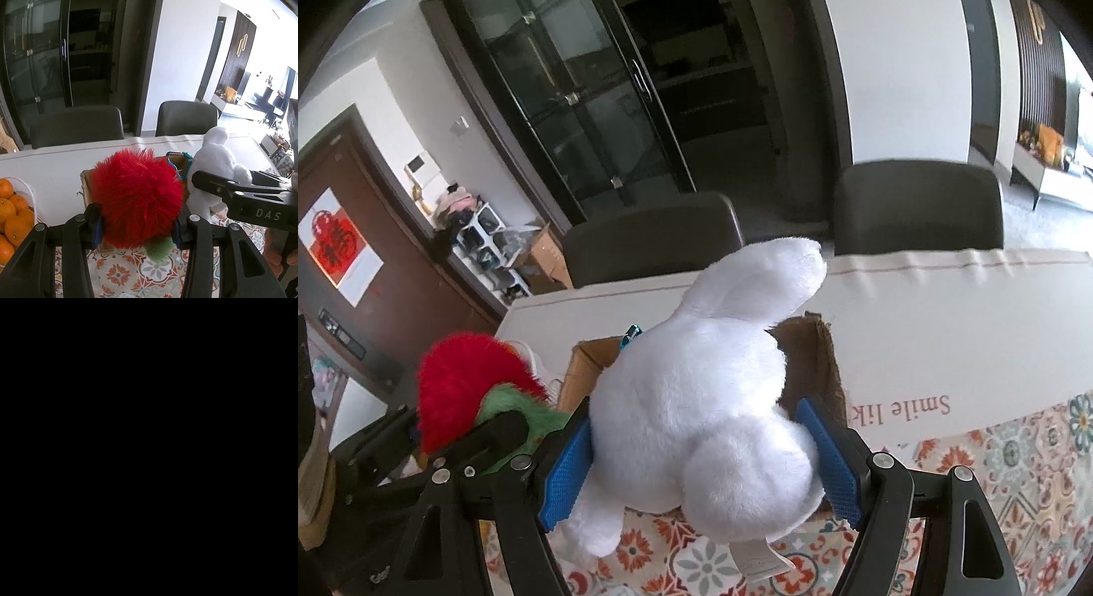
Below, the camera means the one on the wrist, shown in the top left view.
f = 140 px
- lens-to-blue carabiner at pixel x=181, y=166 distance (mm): 335
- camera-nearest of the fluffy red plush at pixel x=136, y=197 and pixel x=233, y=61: fluffy red plush at pixel x=136, y=197
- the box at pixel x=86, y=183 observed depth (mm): 230
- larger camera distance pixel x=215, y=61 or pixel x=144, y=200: pixel x=215, y=61
